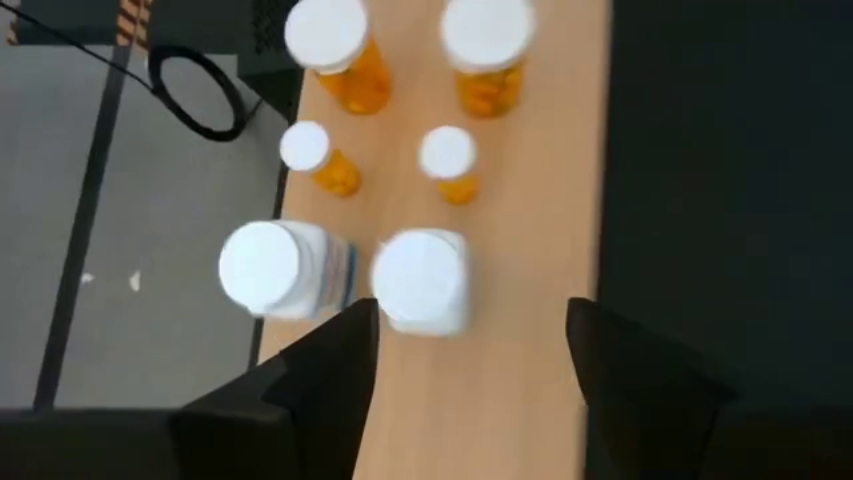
How deep is the white cap at (x=487, y=26) relative to the fingertips, in the gripper's pointing direction in millimetres? A rough figure will do. Spell it out. -> one hundred thirty-nine millimetres
Please report the up or down distance, in the wrist camera image, between the gripper's pointing line and the white cap at (x=487, y=26). Report lengths in millimetres. A rough figure will do. Spell it out. -> up by eighty-four millimetres
Which way, and how far, should the hand shift sideways to be centered on the white cap at (x=487, y=26) in millimetres? A rough figure will do. Spell it out. -> right by seventeen millimetres
How far are the pincers' tips from the white bottle at (x=285, y=264) in millimetres? A rough figure will do. Spell it out. -> one hundred ten millimetres
